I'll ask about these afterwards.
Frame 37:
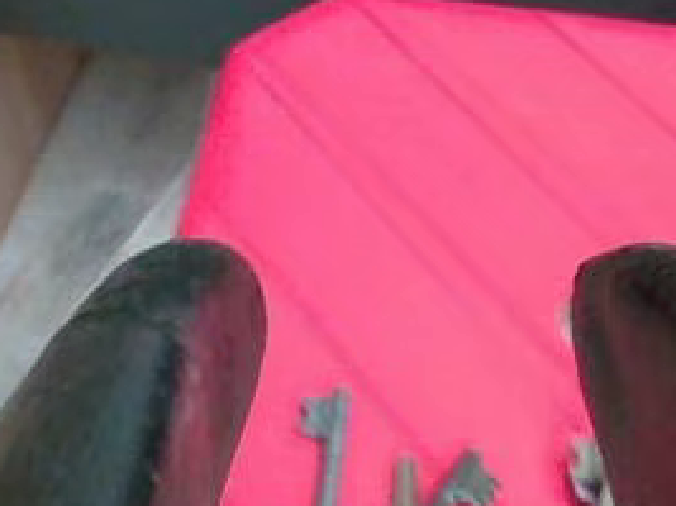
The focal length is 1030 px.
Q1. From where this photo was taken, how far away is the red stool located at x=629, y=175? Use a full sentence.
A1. The red stool located at x=629, y=175 sits 12.5 in from the camera.

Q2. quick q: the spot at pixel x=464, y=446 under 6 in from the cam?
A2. Nope

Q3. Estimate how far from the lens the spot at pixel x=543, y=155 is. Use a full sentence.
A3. From the viewpoint of this photo, the spot at pixel x=543, y=155 is 12.6 in away.

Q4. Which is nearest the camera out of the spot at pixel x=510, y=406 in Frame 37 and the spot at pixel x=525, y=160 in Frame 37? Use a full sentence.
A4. Between the spot at pixel x=510, y=406 in Frame 37 and the spot at pixel x=525, y=160 in Frame 37, the one closer to the camera is the spot at pixel x=510, y=406 in Frame 37.

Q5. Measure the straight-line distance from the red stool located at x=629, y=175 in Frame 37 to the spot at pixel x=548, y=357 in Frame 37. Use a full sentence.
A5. The spot at pixel x=548, y=357 in Frame 37 lies at a distance from the red stool located at x=629, y=175 in Frame 37 of about 2.8 in.

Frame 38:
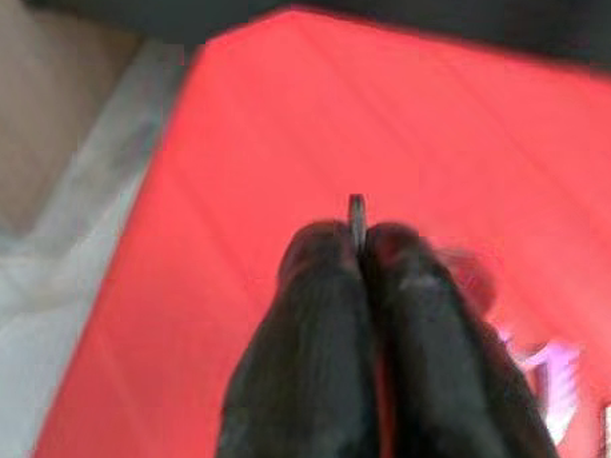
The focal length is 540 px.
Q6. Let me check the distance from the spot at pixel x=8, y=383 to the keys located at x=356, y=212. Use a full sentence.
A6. In the real scene, the spot at pixel x=8, y=383 and the keys located at x=356, y=212 are separated by 24.3 in, point to point.

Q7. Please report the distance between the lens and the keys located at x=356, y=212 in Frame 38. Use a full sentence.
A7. Looking through the camera, the keys located at x=356, y=212 in Frame 38 is about 4.4 in away.

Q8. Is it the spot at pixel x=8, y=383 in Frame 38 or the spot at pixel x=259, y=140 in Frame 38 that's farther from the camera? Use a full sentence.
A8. Of the pair the spot at pixel x=8, y=383 in Frame 38 and the spot at pixel x=259, y=140 in Frame 38, the one farther out is the spot at pixel x=8, y=383 in Frame 38.

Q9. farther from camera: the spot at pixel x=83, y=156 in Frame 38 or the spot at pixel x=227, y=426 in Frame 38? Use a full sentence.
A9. Of the two, the spot at pixel x=83, y=156 in Frame 38 and the spot at pixel x=227, y=426 in Frame 38, the farther is the spot at pixel x=83, y=156 in Frame 38.

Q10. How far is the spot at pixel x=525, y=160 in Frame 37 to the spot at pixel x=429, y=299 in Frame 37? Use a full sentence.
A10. The real-world distance between the spot at pixel x=525, y=160 in Frame 37 and the spot at pixel x=429, y=299 in Frame 37 is approximately 2.4 in.

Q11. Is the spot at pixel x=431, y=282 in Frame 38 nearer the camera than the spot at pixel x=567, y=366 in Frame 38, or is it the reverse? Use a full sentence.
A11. Between the spot at pixel x=431, y=282 in Frame 38 and the spot at pixel x=567, y=366 in Frame 38, the one closer to the camera is the spot at pixel x=431, y=282 in Frame 38.

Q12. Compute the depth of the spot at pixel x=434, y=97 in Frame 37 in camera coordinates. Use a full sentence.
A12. The distance between the lens and the spot at pixel x=434, y=97 in Frame 37 is 13.1 in.

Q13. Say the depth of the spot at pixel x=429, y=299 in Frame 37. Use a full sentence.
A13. The spot at pixel x=429, y=299 in Frame 37 appears at a camera distance of 11.4 in.

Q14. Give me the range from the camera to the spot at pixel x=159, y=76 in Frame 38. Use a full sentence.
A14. Seen from the camera, the spot at pixel x=159, y=76 in Frame 38 lies at a depth of 32.2 in.

